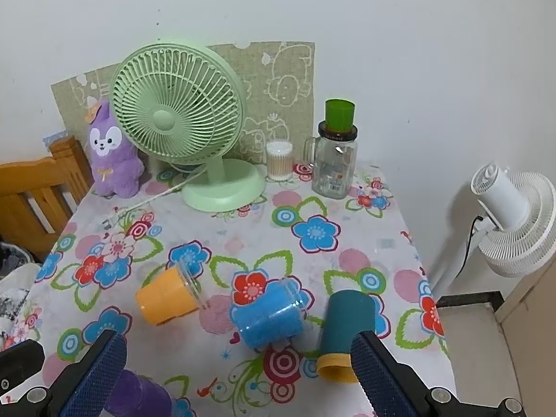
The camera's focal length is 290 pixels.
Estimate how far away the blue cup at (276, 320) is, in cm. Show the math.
Actual size ≈ 6.3 cm
Opposite edges: (261, 294), (287, 339)
Size in pixels = sqrt((287 - 261)^2 + (339 - 294)^2) = 52 px
Depth = focal length * actual size / size in pixels = 290 * 6.3 / 52 = 35.1 cm
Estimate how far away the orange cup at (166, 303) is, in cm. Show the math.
Actual size ≈ 6.0 cm
Opposite edges: (153, 279), (175, 318)
Size in pixels = sqrt((175 - 153)^2 + (318 - 279)^2) = 45 px
Depth = focal length * actual size / size in pixels = 290 * 6.0 / 45 = 38.7 cm
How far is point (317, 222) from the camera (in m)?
0.515
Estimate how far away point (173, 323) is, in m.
0.405
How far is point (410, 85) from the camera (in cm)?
48.0
